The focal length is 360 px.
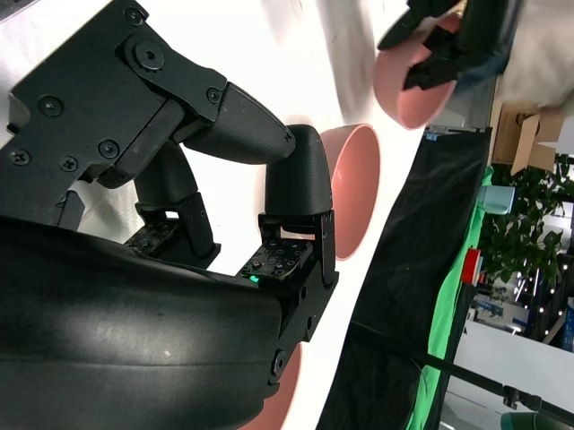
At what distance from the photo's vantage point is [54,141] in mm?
63

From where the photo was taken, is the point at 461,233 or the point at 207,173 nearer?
the point at 207,173

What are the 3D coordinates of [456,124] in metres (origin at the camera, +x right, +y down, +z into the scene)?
(0.851, -0.478, 1.796)

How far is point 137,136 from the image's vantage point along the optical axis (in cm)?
7.4

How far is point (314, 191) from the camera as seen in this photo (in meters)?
0.120

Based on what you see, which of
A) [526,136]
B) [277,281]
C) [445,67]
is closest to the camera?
[277,281]

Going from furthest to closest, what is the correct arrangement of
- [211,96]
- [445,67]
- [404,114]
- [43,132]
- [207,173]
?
[404,114] → [445,67] → [207,173] → [211,96] → [43,132]

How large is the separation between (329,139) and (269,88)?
0.063 metres

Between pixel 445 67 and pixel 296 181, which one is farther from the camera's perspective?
pixel 445 67

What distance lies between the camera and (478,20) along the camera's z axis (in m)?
0.276

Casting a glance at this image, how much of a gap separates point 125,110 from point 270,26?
0.227 m

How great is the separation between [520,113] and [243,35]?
195.2 cm

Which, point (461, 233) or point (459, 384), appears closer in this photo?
point (461, 233)

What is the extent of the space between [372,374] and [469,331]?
1.443m

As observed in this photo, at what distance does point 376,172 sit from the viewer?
14.40 inches

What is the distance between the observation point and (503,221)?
3.353 meters

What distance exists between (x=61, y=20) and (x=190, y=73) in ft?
0.342

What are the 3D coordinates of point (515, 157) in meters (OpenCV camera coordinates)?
(1.182, -0.316, 1.833)

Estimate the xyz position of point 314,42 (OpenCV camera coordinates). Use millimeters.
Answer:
(23, -160, 320)

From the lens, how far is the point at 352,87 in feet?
1.354

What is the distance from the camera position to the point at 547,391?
1.752 m

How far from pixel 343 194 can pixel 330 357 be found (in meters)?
0.294

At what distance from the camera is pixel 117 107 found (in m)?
0.071
